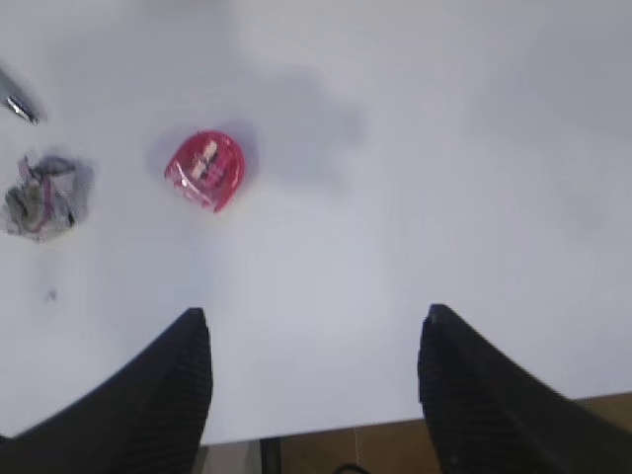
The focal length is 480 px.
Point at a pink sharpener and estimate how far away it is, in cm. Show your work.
Location: (204, 169)
Edges: (186, 197), (232, 137)
Apparent size = sqrt((232 - 186)**2 + (197 - 137)**2) = 76 px
Real size ~ 4.1 cm
Depth = focal length * real size / apparent size = 480 * 4.1 / 76 = 25.9 cm
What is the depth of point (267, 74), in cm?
27.4
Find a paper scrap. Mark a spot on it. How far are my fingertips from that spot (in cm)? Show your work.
Where the fingertips would meet: at (313, 319), depth ~ 12.1 cm
Paper scrap: at (39, 197), depth ~ 25.2 cm
Ahead = object depth - fingertip depth = 25.2 - 12.1 = 13.1 cm
Right of the fingertips ~ -14.2 cm
Down from the fingertips ~ -3.6 cm
Distance = sqrt(ahead**2 + right**2 + down**2) = sqrt(13.1**2 + (-14.2)**2 + (-3.6)**2) = 19.7 cm
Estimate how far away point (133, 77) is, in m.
0.270
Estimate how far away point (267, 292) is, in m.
0.287
